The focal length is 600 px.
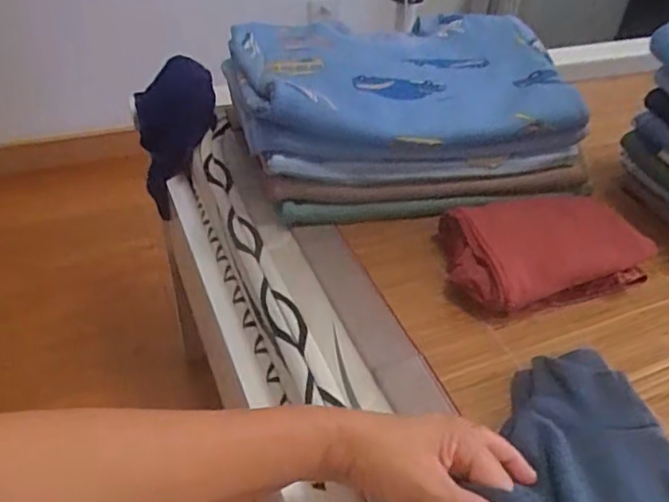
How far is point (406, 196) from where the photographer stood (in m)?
0.625

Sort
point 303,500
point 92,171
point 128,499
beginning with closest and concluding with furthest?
point 128,499 < point 303,500 < point 92,171

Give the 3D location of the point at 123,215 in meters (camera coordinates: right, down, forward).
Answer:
(-0.432, -0.073, 1.263)

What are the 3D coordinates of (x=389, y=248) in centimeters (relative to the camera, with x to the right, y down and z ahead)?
(5.6, -0.3, 60.6)

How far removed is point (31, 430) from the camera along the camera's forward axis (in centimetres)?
30.8

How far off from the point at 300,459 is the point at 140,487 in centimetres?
8.7

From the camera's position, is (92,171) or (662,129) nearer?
(662,129)

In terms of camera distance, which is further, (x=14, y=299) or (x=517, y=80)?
(x=14, y=299)

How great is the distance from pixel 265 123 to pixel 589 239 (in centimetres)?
31.6

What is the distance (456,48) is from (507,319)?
1.046 ft

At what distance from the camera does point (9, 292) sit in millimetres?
1220

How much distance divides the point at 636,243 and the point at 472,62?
0.259 meters

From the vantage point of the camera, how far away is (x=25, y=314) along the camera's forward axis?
1208 mm

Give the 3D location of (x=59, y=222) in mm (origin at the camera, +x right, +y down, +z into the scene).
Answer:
(-556, -57, 1251)

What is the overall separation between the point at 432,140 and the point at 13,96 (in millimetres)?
629

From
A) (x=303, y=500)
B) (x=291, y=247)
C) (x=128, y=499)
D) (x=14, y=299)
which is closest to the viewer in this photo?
(x=128, y=499)

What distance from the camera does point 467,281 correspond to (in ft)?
1.730

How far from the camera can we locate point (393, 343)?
500mm

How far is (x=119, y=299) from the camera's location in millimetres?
1230

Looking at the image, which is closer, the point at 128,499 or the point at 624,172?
the point at 128,499

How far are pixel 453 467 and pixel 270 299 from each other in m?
0.233

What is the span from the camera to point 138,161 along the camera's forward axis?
134.4 centimetres

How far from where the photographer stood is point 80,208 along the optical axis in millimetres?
1319
